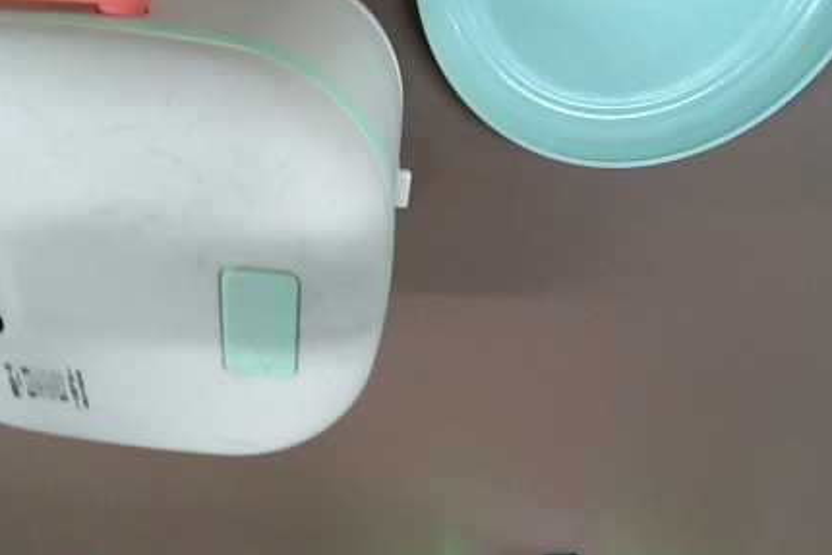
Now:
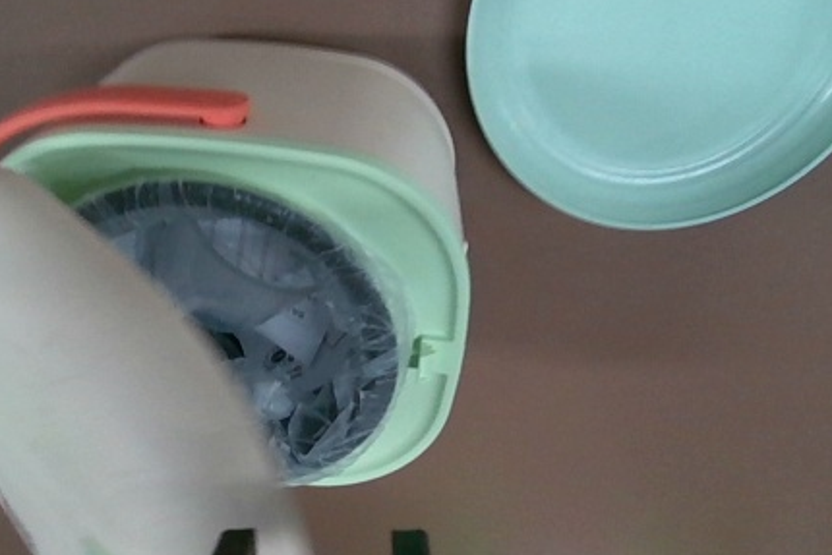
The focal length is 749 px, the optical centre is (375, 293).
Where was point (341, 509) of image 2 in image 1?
[304, 474]
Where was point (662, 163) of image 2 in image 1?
[630, 96]
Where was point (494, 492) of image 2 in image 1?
[462, 457]
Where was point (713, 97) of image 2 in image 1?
[683, 22]
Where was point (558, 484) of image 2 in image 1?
[528, 450]
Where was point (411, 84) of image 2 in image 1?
out of view
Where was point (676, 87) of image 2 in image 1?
[643, 11]
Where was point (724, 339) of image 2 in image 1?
[700, 293]
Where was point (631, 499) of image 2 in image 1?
[606, 467]
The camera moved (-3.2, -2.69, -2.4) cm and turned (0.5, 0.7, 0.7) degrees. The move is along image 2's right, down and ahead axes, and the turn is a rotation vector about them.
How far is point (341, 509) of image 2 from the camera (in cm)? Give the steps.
Same point in image 1: (304, 474)
Lens distortion: small
With the camera's turn undone = (304, 474) rotated by (-0.5, -0.7, -0.7) degrees = (297, 482)
Shift in x = 297 − 341 = -44 px
Pixels from centre = 297 − 375 = -78 px
Depth = (focal length × move right − pixels from centre × move ahead) ÷ shift = (749 × (-3.2) − (-78) × (-2.4)) ÷ (-44) = (-2396.8 − 187.2) ÷ (-44) = -2584 ÷ (-44) = 58.7 cm
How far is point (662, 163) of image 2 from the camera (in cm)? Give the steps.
Same point in image 1: (630, 96)
Lens distortion: small
With the camera's turn undone = (630, 96) rotated by (-0.5, -0.7, -0.7) degrees = (617, 101)
Shift in y = 101 − 163 = -62 px
Pixels from centre = 101 − 293 = -192 px
Depth = (focal length × move down − pixels from centre × move ahead) ÷ shift = (749 × (-2.69) − (-192) × (-2.4)) ÷ (-62) = (-2014.81 − 460.8) ÷ (-62) = -2475.61 ÷ (-62) = 39.9 cm
